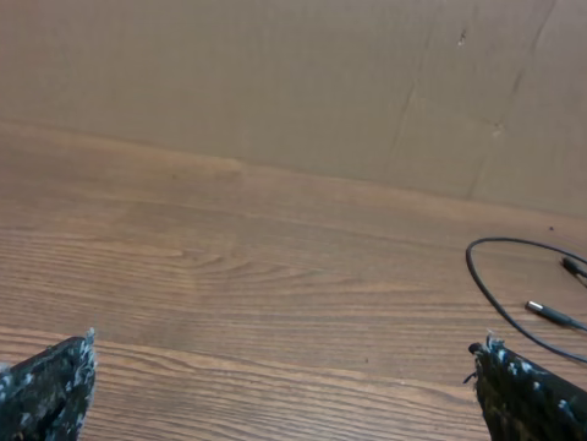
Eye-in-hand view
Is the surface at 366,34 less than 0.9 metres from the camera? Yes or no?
yes
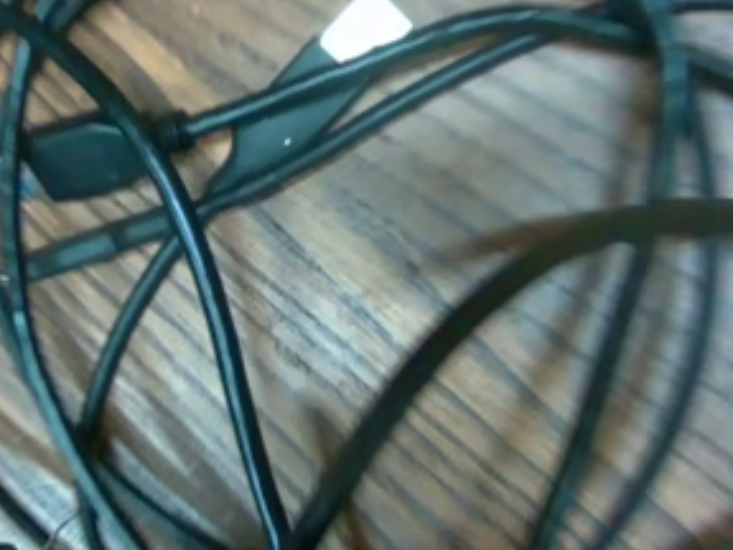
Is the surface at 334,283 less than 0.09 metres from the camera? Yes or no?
no
